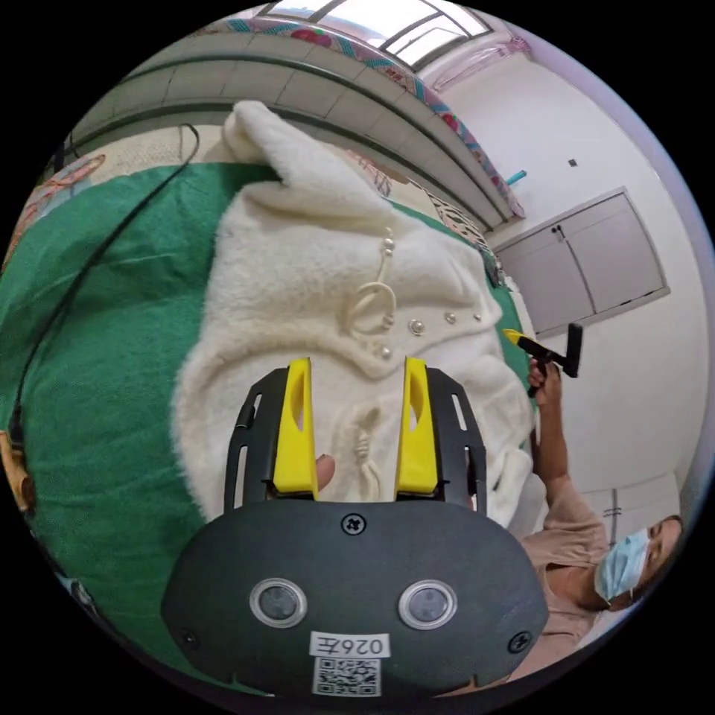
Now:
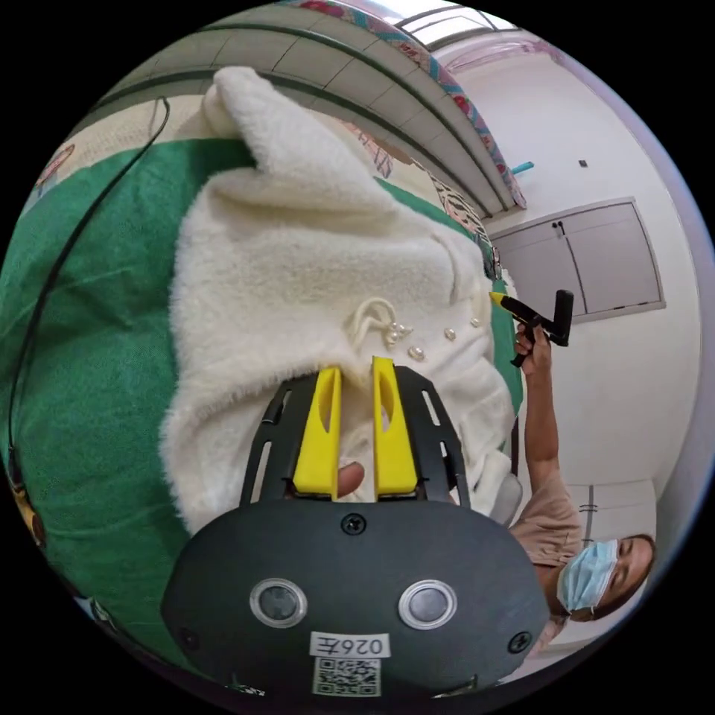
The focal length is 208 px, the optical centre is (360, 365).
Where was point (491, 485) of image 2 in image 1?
[513, 484]
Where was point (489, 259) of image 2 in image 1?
[491, 266]
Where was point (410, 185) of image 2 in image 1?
[408, 201]
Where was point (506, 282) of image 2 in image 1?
[510, 289]
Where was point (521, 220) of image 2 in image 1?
[521, 229]
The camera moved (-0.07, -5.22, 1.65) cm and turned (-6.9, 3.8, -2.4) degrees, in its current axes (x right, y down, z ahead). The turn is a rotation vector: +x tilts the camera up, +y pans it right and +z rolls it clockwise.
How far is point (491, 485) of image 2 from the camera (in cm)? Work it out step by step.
Same point in image 1: (513, 484)
Lens distortion: too large to triangulate
Depth by eye: about 42.0 cm
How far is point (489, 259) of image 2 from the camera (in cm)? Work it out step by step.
Same point in image 1: (491, 266)
Lens distortion: too large to triangulate
Depth by eye: about 73.8 cm
